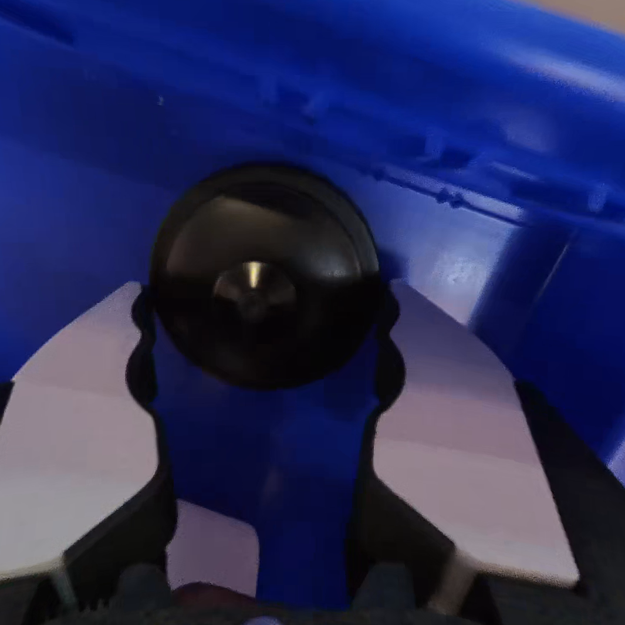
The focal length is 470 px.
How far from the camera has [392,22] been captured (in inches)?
1.56

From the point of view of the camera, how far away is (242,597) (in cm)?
11.9

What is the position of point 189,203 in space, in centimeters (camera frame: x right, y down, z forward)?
(-3.3, -2.9, 12.2)

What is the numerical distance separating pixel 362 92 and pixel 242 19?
16 millimetres

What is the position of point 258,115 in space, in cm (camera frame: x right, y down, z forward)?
(-1.3, -4.4, 10.7)

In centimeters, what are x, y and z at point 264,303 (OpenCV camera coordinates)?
(-1.3, -0.2, 12.1)

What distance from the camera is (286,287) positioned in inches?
4.77

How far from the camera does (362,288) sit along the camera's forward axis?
12.8cm

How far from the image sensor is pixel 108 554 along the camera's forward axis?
0.063m

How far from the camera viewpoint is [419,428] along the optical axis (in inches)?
3.20

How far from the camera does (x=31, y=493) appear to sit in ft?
0.213

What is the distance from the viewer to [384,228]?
142 mm

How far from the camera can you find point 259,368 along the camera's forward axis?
5.24 inches
